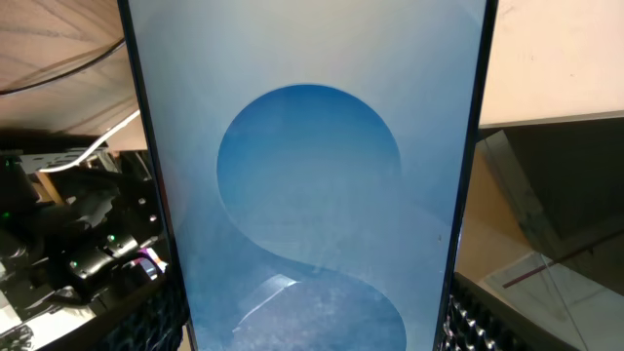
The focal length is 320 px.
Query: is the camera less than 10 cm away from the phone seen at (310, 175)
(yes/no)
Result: yes
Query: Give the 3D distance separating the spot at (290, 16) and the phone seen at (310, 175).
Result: About 3.5 cm.
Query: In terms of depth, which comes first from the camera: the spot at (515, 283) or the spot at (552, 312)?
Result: The nearer one is the spot at (552, 312).
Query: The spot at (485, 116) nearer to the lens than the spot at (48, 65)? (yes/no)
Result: no
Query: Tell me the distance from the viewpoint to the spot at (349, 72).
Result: Approximately 6.8 cm.
